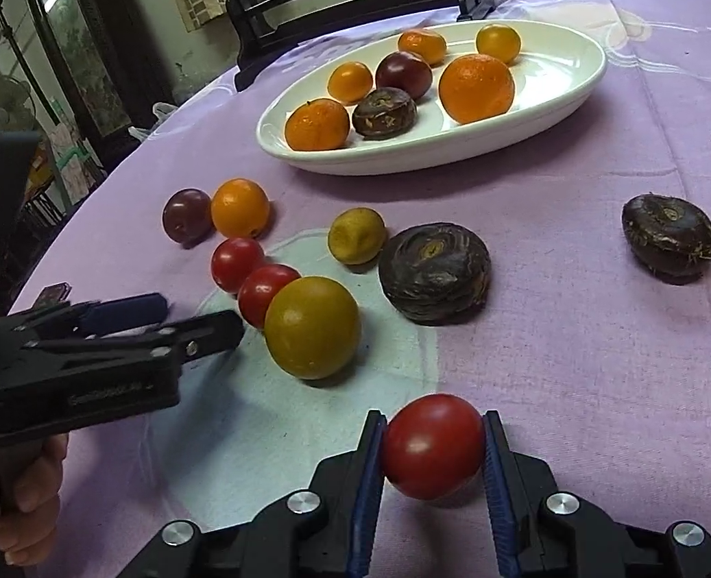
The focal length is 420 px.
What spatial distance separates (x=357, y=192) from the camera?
0.244 metres

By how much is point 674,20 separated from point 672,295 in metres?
0.371

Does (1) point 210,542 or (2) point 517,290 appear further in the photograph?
(2) point 517,290

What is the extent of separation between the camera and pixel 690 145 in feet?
0.555

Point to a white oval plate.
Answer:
(561,90)

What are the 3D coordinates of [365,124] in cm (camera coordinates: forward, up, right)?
(25.7, 10.5, 0.3)

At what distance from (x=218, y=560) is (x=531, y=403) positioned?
10.5cm

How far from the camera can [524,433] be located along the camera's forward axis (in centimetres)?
12.0

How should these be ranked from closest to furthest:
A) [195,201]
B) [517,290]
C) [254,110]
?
[517,290] < [195,201] < [254,110]

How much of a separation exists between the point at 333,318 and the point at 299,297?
1.5cm

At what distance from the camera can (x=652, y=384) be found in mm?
111

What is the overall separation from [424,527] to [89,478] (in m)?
0.189

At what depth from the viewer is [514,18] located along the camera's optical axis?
1.263 feet

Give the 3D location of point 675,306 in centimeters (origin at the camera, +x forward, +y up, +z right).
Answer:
(12.4, -0.5, 11.7)

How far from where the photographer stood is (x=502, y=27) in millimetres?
282

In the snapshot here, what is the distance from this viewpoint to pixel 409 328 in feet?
0.546

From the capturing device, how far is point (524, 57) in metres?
0.292

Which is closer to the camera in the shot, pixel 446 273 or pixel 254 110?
pixel 446 273

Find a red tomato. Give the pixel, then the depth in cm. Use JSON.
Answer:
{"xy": [432, 445], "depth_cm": 9.9}
